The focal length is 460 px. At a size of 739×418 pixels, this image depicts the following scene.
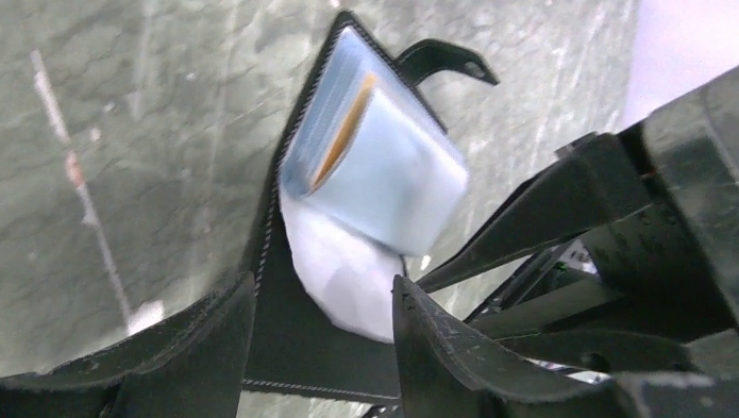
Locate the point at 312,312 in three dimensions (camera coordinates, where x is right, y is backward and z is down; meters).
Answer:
(-0.025, -0.199, 0.045)

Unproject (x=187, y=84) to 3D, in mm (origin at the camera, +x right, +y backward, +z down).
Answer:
(-61, -151, -41)

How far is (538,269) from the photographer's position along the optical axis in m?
0.438

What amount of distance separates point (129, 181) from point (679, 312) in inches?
6.65

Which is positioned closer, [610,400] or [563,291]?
[610,400]

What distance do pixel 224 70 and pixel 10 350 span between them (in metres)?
0.110

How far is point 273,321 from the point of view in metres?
0.185

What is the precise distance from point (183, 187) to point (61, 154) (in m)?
0.039

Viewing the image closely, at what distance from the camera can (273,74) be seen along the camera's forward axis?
0.176m

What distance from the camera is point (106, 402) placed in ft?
0.176

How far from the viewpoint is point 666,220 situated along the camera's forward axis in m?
0.124

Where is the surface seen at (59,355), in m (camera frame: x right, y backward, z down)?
(-0.097, -0.134, 0.046)

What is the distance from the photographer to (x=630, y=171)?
11.8 centimetres

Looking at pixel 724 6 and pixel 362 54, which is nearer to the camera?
pixel 362 54

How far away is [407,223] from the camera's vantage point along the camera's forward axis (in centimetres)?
22.3

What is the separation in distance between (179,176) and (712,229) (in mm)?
152

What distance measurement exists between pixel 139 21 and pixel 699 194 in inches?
6.18

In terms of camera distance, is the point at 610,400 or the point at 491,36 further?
the point at 491,36

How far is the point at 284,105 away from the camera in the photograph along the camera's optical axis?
0.602 ft

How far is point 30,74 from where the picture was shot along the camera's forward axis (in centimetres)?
11.7

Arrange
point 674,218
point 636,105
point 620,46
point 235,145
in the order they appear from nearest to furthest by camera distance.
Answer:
point 674,218 < point 235,145 < point 620,46 < point 636,105

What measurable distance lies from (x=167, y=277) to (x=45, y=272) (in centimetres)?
3.9

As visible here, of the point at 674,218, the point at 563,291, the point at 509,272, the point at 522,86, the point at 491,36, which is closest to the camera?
the point at 674,218
